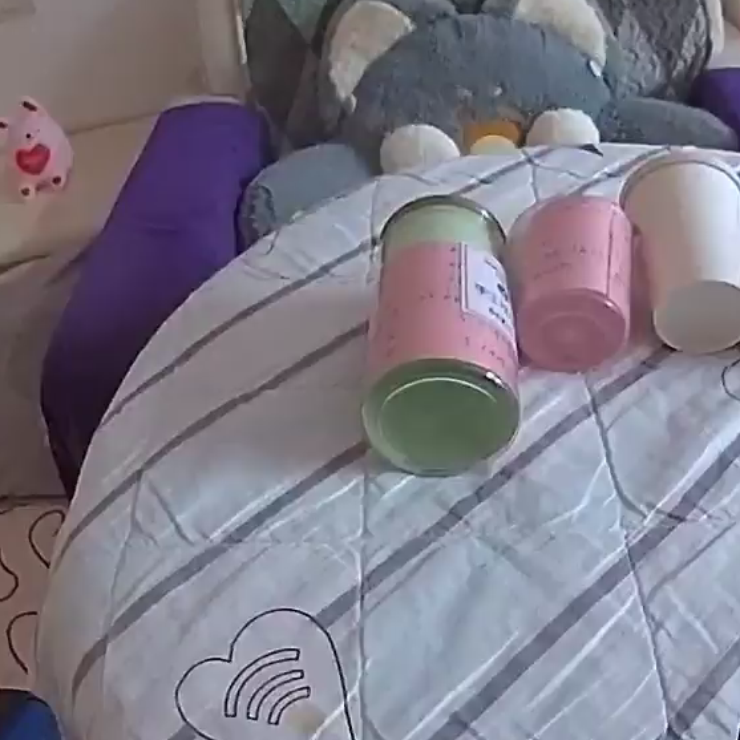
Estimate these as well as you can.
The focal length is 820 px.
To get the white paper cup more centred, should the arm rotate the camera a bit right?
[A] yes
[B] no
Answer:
A
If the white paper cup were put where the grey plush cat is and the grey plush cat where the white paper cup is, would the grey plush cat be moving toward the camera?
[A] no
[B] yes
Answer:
B
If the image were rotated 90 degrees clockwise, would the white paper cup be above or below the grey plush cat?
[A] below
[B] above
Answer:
A
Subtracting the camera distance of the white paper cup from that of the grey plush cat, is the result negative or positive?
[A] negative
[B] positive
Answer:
B
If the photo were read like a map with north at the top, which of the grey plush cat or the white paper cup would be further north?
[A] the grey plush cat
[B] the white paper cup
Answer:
A
